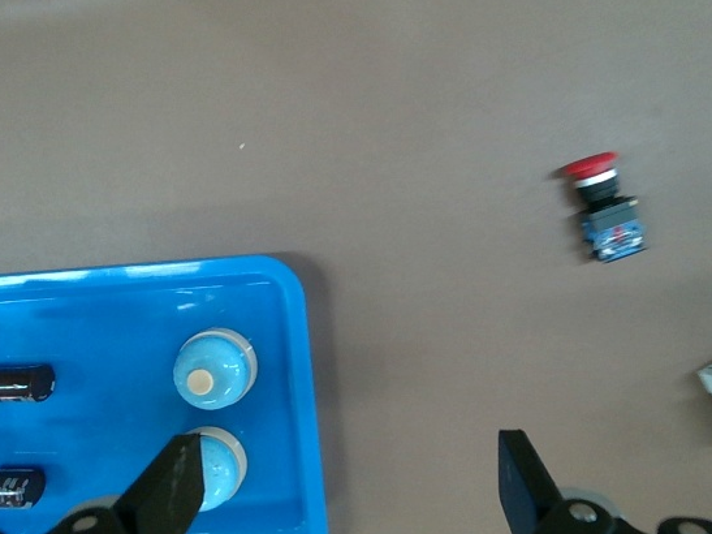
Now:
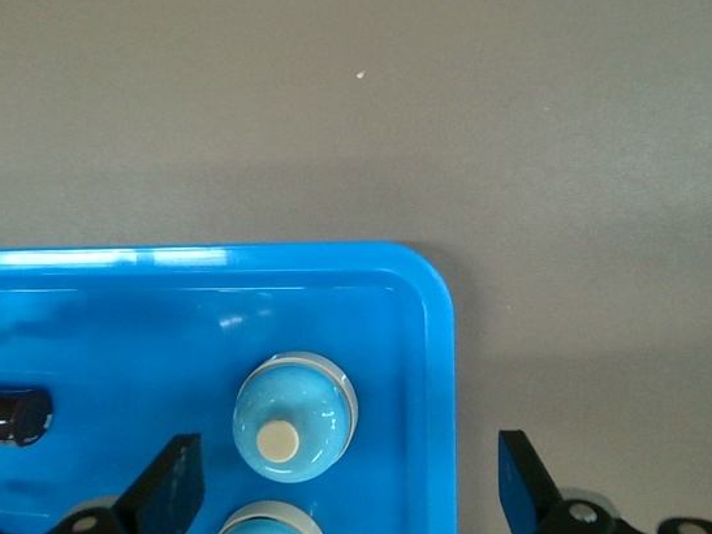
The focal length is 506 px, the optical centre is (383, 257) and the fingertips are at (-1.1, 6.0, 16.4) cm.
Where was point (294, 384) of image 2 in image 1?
[211, 347]
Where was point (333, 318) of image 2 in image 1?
[238, 305]
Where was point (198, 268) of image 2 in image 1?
[144, 279]
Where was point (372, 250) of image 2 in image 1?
[255, 261]
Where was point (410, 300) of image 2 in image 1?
[281, 293]
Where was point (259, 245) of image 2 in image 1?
[184, 261]
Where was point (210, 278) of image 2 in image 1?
[153, 283]
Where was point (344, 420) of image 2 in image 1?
[245, 370]
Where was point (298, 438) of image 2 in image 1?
[212, 380]
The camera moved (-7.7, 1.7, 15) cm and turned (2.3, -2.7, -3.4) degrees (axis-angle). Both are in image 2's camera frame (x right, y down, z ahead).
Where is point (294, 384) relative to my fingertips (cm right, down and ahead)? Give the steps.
Same point in image 1: (211, 347)
Lens distortion: small
Corrected for the turn = (211, 347) rotated by (-2.3, 2.7, 3.4) degrees = (230, 357)
Disparity in x = 230 - 294 = -64 px
Pixels from centre = 230 - 383 = -153 px
Depth = (focal length × move right - pixels from centre × move ahead) / disparity = (506 × (-7.7) - (-153) × 15) / (-64) = (-3896.2 - (-2295)) / (-64) = -1601.2 / (-64) = 25.0 cm
Right of the camera = (x - centre x) × depth / focal length = (294 - 383) × 25.0 / 506 = -4.4 cm
Down from the camera = (y - centre y) × depth / focal length = (384 - 257) × 25.0 / 506 = 6.3 cm
From the fingertips = (right, down, depth) - fingertips = (-4.4, 6.3, 25.0) - (-1.1, 6.0, 16.4) = (-3.3, 0.3, 8.6) cm
Would the fingertips close on that exact spot? no
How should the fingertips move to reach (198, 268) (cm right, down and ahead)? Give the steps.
Same point in image 1: (144, 279)
Lens distortion: small, but there's too little parallax to triangulate reliably
Depth ≈ 24.3 cm
Right of the camera = (x - centre x) × depth / focal length = (198 - 383) × 24.3 / 506 = -8.9 cm
Down from the camera = (y - centre y) × depth / focal length = (268 - 257) × 24.3 / 506 = 0.5 cm
From the fingertips = (right, down, depth) - fingertips = (-8.9, 0.5, 24.3) - (-1.1, 6.0, 16.4) = (-7.8, -5.5, 7.9) cm
Would the fingertips close on that exact spot? no
